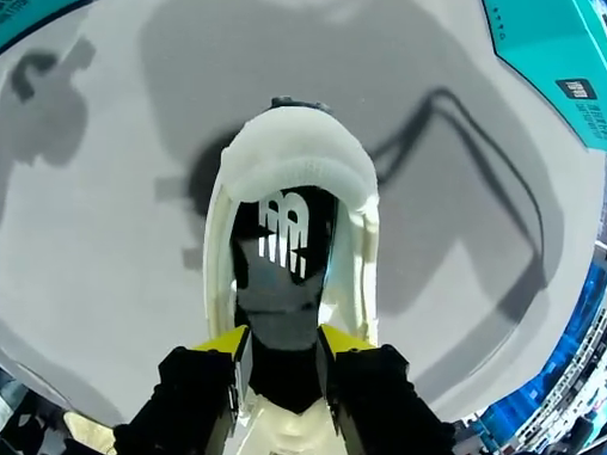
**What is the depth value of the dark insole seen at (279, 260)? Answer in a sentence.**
That's 5.9 in.

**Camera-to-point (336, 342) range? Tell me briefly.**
Roughly 3.8 in from the viewpoint.

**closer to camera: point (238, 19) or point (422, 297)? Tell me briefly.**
Looks like point (238, 19).

